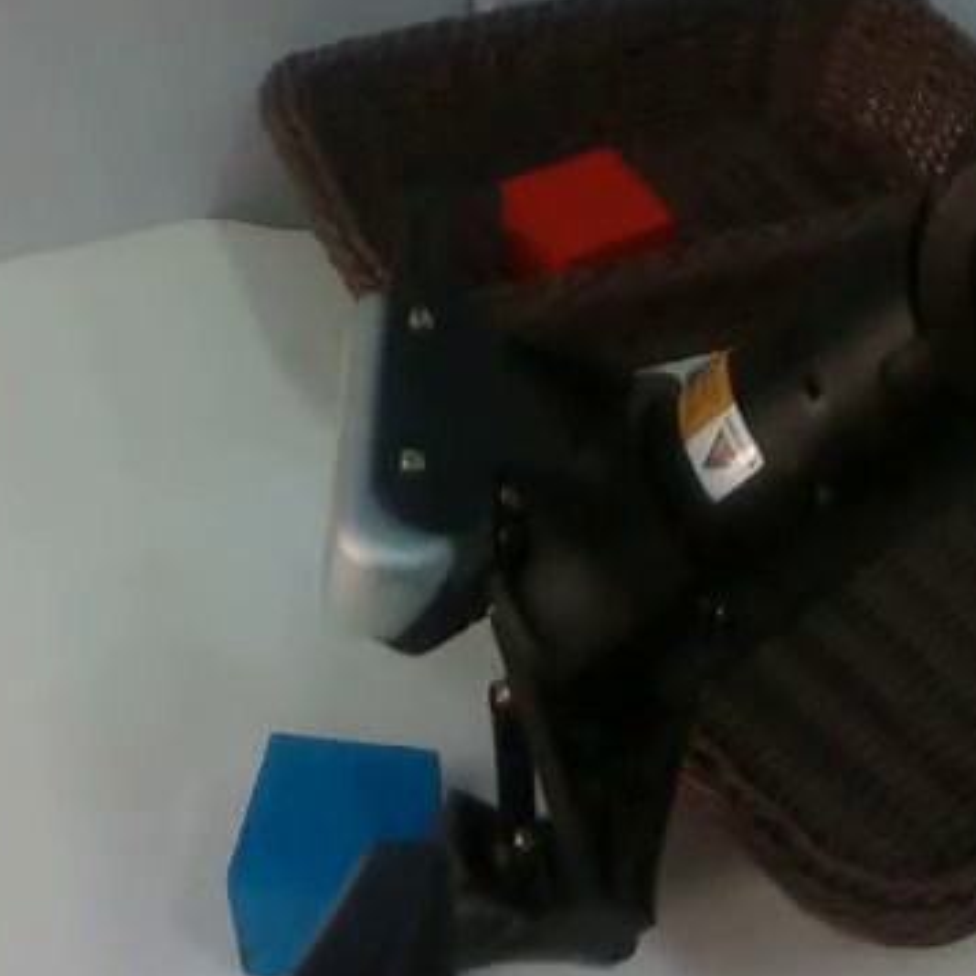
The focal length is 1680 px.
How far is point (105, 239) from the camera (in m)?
0.727
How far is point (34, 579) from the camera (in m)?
0.582
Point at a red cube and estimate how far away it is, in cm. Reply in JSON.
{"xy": [582, 215], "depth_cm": 63.0}
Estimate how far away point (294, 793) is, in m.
0.454
